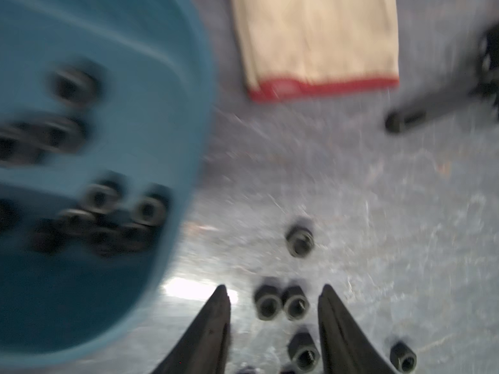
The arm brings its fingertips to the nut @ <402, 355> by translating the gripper 124 mm to the right, 144 mm down and 51 mm forward.
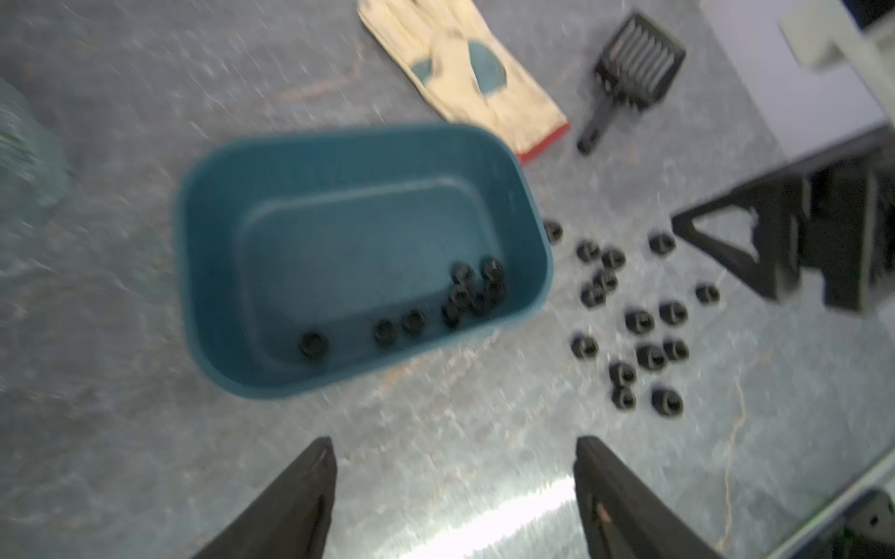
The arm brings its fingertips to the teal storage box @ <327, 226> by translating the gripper 107 mm to the left, 0 mm up and 200 mm forward.
